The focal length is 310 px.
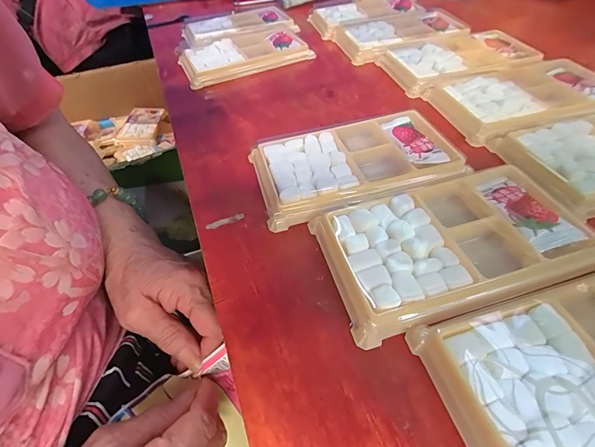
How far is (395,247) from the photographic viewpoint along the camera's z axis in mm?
164

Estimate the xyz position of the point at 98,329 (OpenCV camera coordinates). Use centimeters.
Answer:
(-14.9, 7.9, 23.5)

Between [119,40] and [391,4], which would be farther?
[119,40]

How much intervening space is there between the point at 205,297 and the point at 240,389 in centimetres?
9.6

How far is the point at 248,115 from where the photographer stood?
283mm

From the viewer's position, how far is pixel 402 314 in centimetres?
14.2

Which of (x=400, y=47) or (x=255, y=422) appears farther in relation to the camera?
(x=400, y=47)

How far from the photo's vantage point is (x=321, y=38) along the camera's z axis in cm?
39.6

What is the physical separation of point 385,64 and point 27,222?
1.064 feet

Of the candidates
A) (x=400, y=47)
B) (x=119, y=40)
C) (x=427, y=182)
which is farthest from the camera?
(x=119, y=40)

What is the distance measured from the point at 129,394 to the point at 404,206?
0.250 meters

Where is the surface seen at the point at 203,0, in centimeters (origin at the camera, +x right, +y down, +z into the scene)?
(-15.7, -37.1, 52.4)

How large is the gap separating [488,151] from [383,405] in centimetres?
19.0

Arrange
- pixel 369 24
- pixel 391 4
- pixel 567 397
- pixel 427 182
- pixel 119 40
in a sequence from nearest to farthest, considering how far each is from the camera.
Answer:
pixel 567 397, pixel 427 182, pixel 369 24, pixel 391 4, pixel 119 40

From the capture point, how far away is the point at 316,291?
0.543 ft

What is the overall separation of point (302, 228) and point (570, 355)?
0.135m

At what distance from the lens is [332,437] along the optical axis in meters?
0.124

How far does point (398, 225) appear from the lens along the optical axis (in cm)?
17.2

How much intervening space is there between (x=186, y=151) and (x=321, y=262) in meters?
0.153

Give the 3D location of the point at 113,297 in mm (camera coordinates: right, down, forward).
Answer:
(-129, 52, 219)

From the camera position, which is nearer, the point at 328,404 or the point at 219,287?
the point at 328,404

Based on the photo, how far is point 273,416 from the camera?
0.129 m

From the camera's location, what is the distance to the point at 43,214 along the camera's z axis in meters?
0.191
